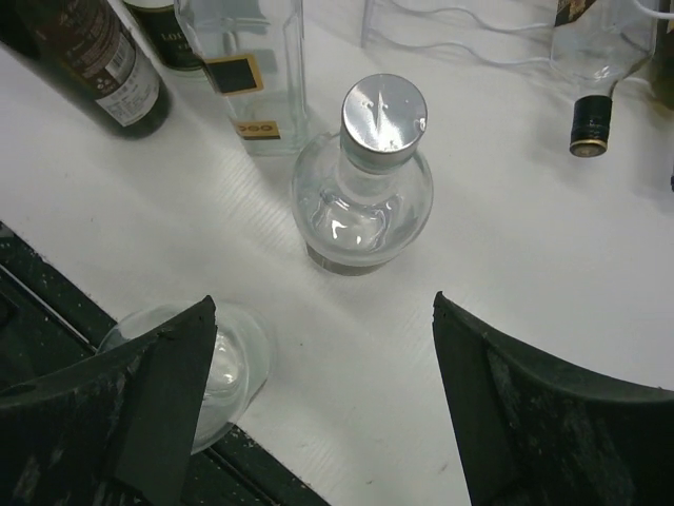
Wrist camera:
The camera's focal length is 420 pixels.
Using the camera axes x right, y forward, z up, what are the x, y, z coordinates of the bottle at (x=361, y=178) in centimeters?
[1.0, 19.0, 3.5]
